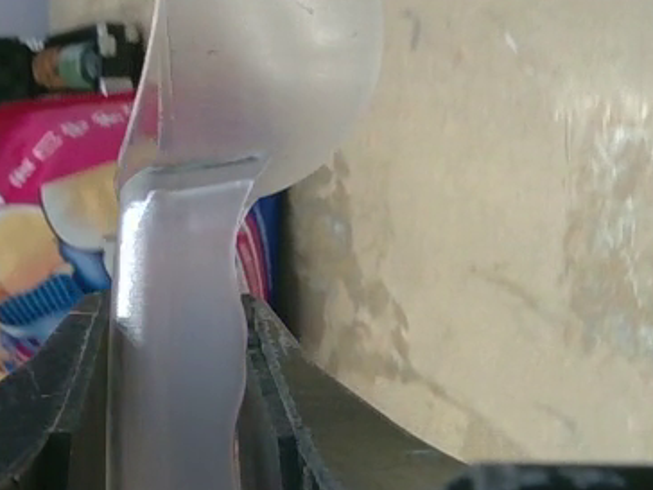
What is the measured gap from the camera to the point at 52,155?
337 millimetres

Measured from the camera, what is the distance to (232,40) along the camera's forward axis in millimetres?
134

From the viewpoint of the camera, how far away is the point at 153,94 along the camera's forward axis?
13.4 cm

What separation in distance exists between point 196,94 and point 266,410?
0.214ft

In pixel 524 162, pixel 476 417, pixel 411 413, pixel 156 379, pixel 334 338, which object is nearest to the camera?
pixel 156 379

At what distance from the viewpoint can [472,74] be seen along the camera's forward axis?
0.316 m

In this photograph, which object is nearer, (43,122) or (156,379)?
(156,379)

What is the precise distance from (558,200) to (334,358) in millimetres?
163

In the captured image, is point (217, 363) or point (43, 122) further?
point (43, 122)

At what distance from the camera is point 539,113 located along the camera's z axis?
0.957ft

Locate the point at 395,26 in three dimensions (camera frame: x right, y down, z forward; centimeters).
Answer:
(2.9, -9.7, 35.1)

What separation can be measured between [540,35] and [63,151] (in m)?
0.202

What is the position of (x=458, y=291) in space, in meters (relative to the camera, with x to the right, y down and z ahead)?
(0.052, 0.019, 0.334)

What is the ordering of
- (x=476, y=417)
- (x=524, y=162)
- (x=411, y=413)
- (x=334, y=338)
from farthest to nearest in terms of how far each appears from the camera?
(x=334, y=338) → (x=411, y=413) → (x=476, y=417) → (x=524, y=162)

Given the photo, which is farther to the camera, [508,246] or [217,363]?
[508,246]

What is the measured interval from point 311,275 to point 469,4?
0.549 ft

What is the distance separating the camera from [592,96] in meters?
0.274

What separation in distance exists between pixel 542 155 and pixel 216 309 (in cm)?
19.7

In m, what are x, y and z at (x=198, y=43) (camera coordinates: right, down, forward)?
(-0.022, -0.035, 0.133)

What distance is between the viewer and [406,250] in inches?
14.08

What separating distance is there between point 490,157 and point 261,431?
235 millimetres

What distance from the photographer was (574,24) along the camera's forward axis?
0.906ft

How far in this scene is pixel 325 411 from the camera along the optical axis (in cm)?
9.0
